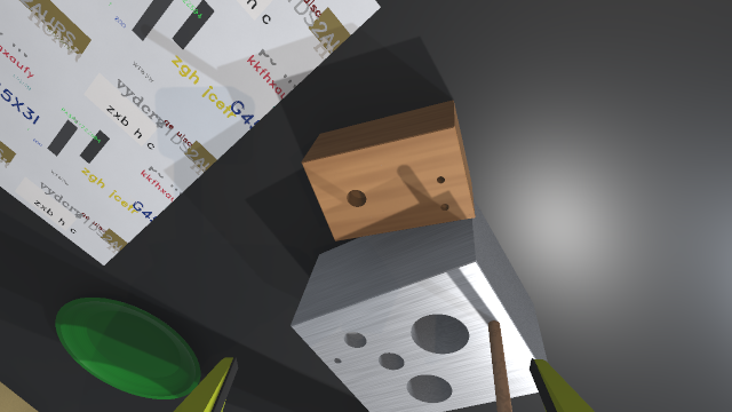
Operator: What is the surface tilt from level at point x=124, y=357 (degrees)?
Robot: 0 deg.
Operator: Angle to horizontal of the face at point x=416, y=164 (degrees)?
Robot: 0 deg.
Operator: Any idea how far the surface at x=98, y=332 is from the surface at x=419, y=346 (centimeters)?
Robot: 32 centimeters.
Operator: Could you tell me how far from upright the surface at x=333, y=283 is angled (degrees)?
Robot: 0 deg.
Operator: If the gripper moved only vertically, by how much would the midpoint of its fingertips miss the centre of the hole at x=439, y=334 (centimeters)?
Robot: 9 centimeters.
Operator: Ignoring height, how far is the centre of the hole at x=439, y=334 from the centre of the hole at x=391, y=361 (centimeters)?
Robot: 4 centimeters.
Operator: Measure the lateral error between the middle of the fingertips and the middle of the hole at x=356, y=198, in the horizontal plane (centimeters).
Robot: 3 centimeters.
